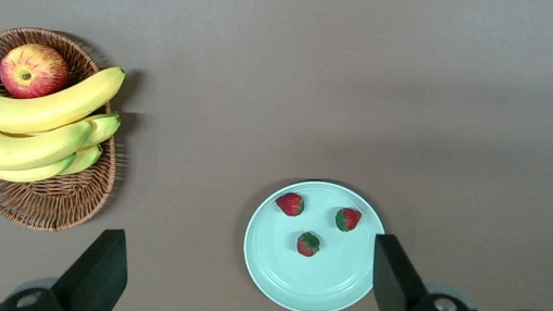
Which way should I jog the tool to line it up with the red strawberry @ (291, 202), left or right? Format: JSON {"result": "right"}
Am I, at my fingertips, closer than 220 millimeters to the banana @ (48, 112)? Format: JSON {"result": false}
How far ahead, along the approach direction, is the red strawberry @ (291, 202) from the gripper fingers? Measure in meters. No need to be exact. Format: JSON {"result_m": 0.41}
